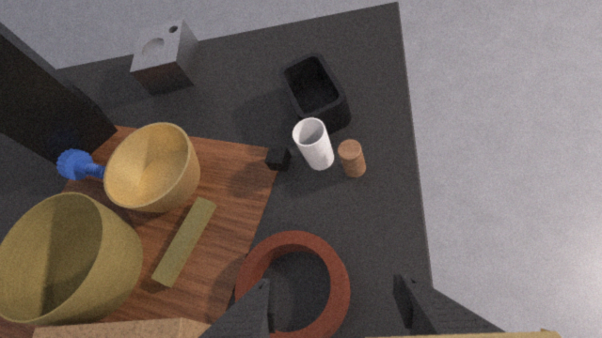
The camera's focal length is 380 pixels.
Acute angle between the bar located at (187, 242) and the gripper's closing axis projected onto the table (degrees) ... 63
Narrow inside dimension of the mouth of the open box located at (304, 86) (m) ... 0.04
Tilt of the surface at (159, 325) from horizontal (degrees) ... 1
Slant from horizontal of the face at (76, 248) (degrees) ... 1
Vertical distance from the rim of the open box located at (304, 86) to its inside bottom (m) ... 0.04
